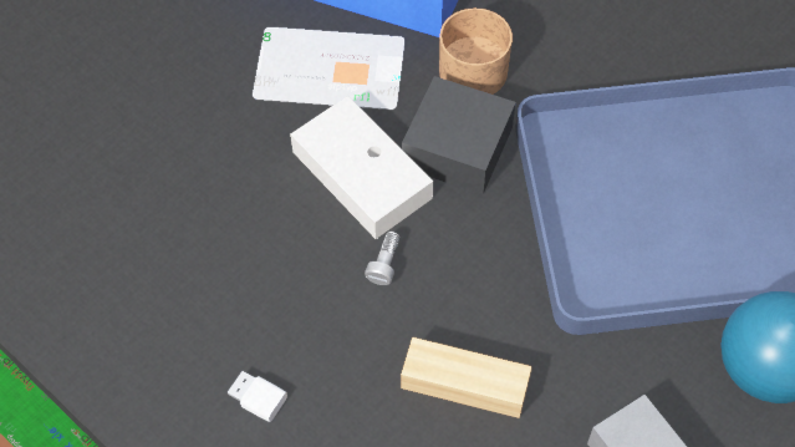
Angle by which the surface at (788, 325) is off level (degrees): 8°
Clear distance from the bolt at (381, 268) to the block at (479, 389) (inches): 1.6 in
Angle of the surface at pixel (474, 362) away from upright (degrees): 90°
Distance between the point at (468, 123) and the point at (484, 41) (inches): 2.9 in
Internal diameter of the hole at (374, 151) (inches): 0.3 in
